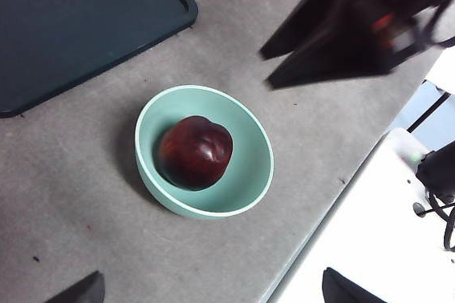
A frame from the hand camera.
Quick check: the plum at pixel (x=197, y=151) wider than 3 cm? yes
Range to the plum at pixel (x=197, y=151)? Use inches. 11 in
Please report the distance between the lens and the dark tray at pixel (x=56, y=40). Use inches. 13 in
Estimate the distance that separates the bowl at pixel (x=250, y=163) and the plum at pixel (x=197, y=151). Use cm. 7 cm
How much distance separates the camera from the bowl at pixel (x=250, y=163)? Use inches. 13 in
